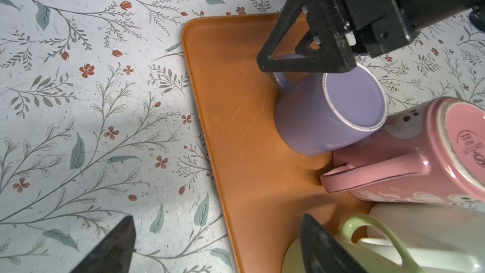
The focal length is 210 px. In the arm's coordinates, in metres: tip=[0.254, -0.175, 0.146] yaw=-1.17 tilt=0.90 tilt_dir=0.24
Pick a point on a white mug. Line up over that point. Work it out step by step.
White mug: pixel (456, 240)
Where the gripper would land: (189, 216)
Error right in the image ~ 0.220 m
Error up in the image ~ -0.016 m
Image right, in the arm's axes = (cos(yaw), sin(yaw)) = (cos(-1.17), sin(-1.17)) = (0.390, -0.921)
Image up, in the arm's axes = (-sin(yaw), cos(yaw)) = (0.921, 0.390)
Move = error right * image right + error up * image up = 0.220 * (0.390, -0.921) + (-0.016) * (0.921, 0.390) = (0.071, -0.209) m
Target = tip + move = (0.254, -0.175) + (0.071, -0.209) = (0.325, -0.384) m
Length of the move = sqrt(0.071**2 + (-0.209)**2) = 0.221 m
Lined up to begin with (within 0.02 m)? 0.221 >= 0.02, so no
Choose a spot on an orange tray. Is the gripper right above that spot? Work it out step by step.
Orange tray: pixel (270, 190)
Where the gripper would land: (189, 216)
Error right in the image ~ 0.092 m
Error up in the image ~ 0.025 m
Image right, in the arm's axes = (cos(yaw), sin(yaw)) = (cos(-1.17), sin(-1.17)) = (0.390, -0.921)
Image up, in the arm's axes = (-sin(yaw), cos(yaw)) = (0.921, 0.390)
Move = error right * image right + error up * image up = 0.092 * (0.390, -0.921) + 0.025 * (0.921, 0.390) = (0.059, -0.075) m
Target = tip + move = (0.254, -0.175) + (0.059, -0.075) = (0.313, -0.250) m
Length of the move = sqrt(0.059**2 + (-0.075)**2) = 0.095 m
Lined up (within 0.02 m)? 0.095 >= 0.02, so no
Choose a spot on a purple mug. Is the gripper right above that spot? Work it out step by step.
Purple mug: pixel (330, 111)
Where the gripper would land: (189, 216)
Error right in the image ~ 0.118 m
Error up in the image ~ 0.084 m
Image right, in the arm's axes = (cos(yaw), sin(yaw)) = (cos(-1.17), sin(-1.17)) = (0.390, -0.921)
Image up, in the arm's axes = (-sin(yaw), cos(yaw)) = (0.921, 0.390)
Move = error right * image right + error up * image up = 0.118 * (0.390, -0.921) + 0.084 * (0.921, 0.390) = (0.123, -0.076) m
Target = tip + move = (0.254, -0.175) + (0.123, -0.076) = (0.377, -0.251) m
Length of the move = sqrt(0.123**2 + (-0.076)**2) = 0.145 m
Lined up (within 0.02 m)? 0.145 >= 0.02, so no
